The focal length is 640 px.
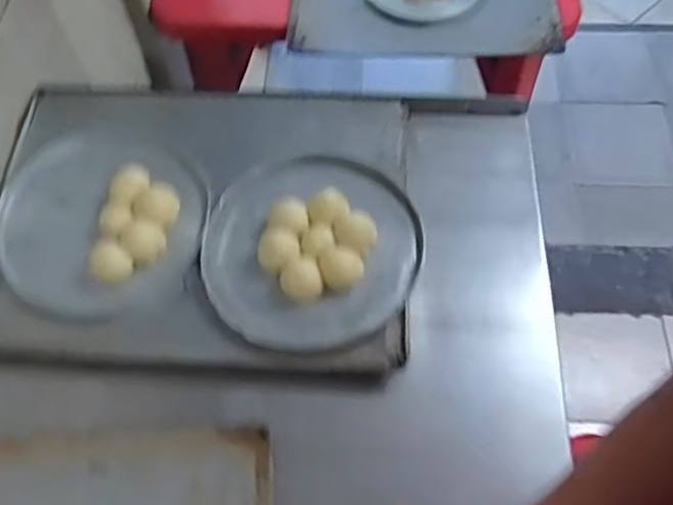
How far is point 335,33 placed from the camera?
108.8cm

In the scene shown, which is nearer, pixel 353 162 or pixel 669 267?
pixel 353 162

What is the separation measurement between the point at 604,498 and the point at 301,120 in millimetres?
491

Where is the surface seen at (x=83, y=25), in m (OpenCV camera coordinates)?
(-0.413, -0.370, 1.043)

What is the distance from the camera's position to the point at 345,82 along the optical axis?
1119mm

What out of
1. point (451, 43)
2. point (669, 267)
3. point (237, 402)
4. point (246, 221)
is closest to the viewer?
point (237, 402)

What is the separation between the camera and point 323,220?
0.670m

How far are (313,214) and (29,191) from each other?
31.5 centimetres

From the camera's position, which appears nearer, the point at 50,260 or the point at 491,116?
the point at 50,260

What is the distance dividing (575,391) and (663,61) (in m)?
1.081

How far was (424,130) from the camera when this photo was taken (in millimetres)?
789

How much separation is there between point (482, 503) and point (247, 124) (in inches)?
18.54

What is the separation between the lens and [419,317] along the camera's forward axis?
65.4cm

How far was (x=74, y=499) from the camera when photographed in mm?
573

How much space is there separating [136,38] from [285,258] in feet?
2.187

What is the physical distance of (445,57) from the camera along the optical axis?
1.050 metres

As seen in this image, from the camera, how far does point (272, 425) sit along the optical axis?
0.619 m

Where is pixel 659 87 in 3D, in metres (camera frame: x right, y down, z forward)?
(0.941, -0.483, 1.904)

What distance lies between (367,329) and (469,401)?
12.2 centimetres

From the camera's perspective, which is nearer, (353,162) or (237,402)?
(237,402)

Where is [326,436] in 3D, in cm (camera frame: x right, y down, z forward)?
(-1.0, 17.7, 61.9)

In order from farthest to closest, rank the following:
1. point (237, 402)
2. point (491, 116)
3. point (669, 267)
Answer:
point (669, 267) → point (491, 116) → point (237, 402)

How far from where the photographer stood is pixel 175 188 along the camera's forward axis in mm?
704
